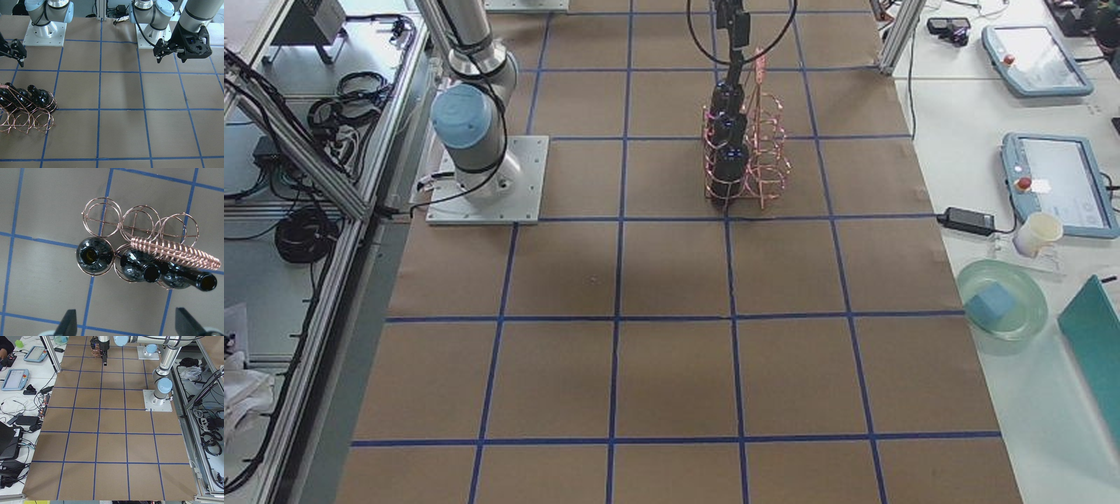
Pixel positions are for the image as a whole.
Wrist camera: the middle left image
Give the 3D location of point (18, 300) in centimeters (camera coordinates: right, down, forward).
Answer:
(-28.8, 14.8, 48.3)

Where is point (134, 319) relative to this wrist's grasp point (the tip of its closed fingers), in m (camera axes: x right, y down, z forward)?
(0.051, 0.151, 0.339)

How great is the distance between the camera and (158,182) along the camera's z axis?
0.459 m

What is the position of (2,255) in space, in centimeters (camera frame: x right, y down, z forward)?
(-32.6, 1.3, 46.8)

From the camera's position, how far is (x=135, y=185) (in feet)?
1.501

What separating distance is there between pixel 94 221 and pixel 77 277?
0.173m

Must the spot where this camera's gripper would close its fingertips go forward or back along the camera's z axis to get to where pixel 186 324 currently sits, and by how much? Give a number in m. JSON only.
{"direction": "back", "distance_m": 0.037}

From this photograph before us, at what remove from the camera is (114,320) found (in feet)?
1.631

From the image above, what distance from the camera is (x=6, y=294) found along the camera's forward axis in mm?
480

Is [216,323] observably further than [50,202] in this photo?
Yes

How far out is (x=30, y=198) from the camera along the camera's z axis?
0.454m

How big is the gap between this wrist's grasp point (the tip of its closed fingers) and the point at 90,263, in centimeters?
8.6

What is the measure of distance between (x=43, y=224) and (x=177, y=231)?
1.278 ft

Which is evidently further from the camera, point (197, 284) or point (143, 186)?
point (143, 186)

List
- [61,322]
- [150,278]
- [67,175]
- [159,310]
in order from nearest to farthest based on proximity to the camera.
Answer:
[61,322]
[150,278]
[67,175]
[159,310]

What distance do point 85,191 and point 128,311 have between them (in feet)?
1.235

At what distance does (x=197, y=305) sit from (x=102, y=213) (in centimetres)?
40.2

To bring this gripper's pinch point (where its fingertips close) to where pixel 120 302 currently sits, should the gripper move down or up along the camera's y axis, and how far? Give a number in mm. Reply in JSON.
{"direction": "down", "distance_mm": 96}

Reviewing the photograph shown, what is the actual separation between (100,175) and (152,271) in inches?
13.52

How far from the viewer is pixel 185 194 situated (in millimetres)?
464

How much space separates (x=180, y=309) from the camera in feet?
0.451

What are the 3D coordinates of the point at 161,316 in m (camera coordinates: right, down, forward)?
(0.148, 0.202, 0.500)

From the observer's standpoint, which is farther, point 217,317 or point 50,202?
point 217,317

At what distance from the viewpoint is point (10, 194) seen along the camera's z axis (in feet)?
1.482

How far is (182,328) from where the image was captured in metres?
0.131

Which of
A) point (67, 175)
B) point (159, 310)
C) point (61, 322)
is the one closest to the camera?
point (61, 322)

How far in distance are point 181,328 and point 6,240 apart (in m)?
0.502
